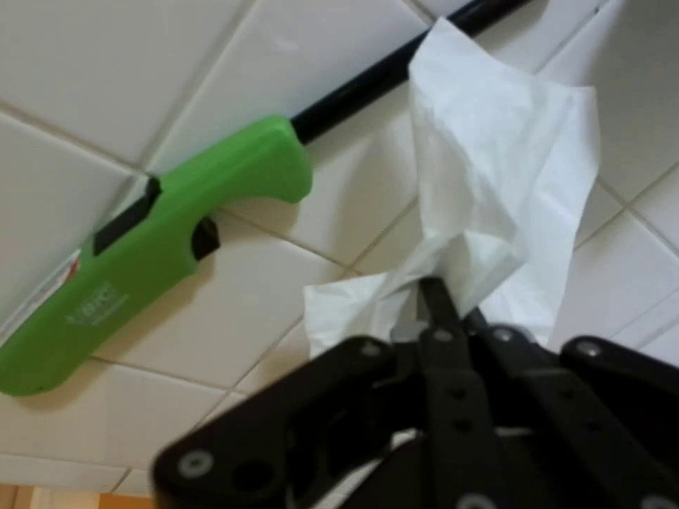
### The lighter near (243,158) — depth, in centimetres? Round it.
19 cm or so.

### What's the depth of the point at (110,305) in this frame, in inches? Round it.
It's roughly 8 in from the lens.

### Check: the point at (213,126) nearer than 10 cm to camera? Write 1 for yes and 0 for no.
0

